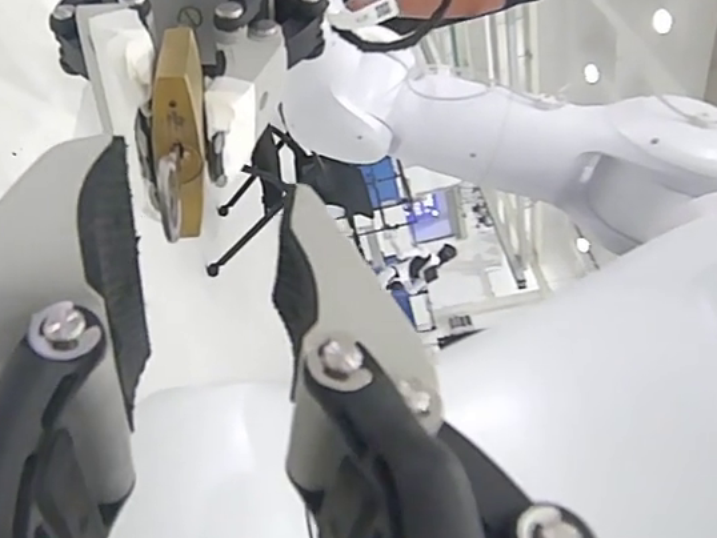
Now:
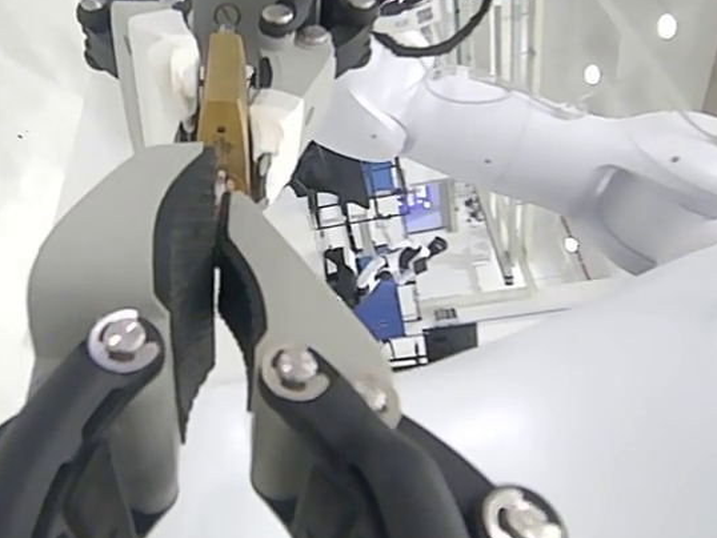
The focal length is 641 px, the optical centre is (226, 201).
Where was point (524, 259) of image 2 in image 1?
[536, 261]
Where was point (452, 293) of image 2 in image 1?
[465, 300]
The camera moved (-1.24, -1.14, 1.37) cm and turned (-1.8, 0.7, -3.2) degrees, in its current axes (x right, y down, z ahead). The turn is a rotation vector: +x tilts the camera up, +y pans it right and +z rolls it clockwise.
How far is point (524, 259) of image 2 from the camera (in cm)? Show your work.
Match in image 1: (536, 261)
Lens distortion: small
Corrected for the turn = (536, 261) rotated by (1.8, -0.7, 3.2) degrees = (522, 257)
Shift in x = 522 - 524 = -2 px, too small to triangulate
Depth by eye ≈ 520.8 cm
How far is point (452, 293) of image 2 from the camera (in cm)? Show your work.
Match in image 1: (465, 300)
Lens distortion: small
Corrected for the turn = (465, 300) rotated by (1.8, -0.7, 3.2) degrees = (450, 292)
Shift in x = 450 - 452 = -2 px, too small to triangulate
Depth by eye ≈ 540.8 cm
